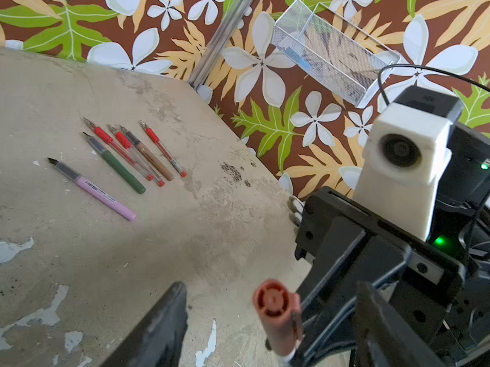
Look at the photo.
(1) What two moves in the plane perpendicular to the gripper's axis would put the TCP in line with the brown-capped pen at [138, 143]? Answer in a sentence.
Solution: It's 22.6 centimeters left and 10.0 centimeters down in the gripper's frame.
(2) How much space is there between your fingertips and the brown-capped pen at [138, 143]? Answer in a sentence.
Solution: The brown-capped pen at [138, 143] sits 41.8 centimeters from the gripper's fingertips.
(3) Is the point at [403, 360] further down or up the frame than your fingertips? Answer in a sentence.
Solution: In the frame, the point at [403, 360] appears further down.
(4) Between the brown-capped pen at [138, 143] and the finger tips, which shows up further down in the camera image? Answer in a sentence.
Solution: In the camera image, the finger tips appear further down.
